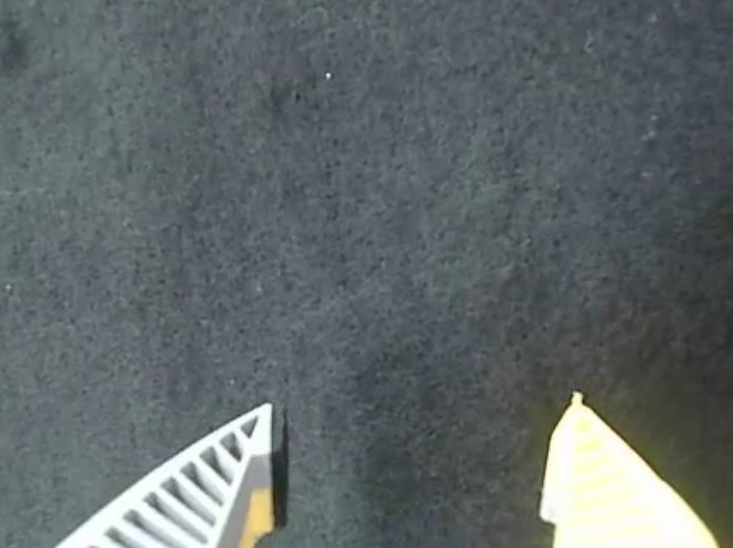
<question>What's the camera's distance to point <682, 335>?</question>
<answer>0.129 m</answer>
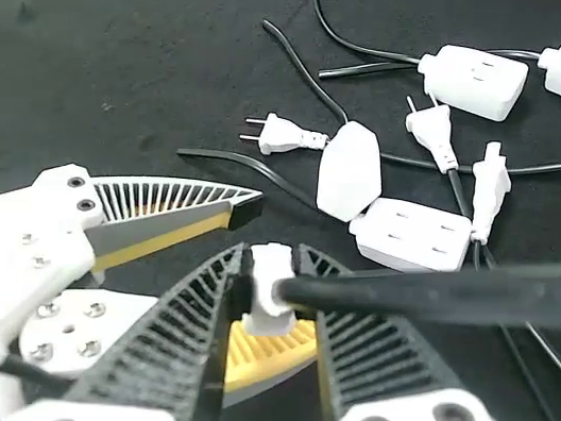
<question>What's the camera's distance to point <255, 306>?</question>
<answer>0.120 m</answer>
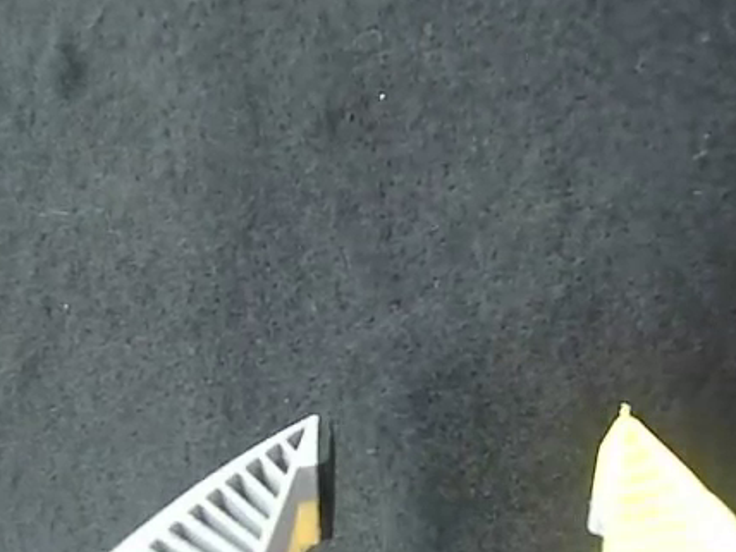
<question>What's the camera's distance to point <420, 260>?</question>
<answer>0.142 m</answer>
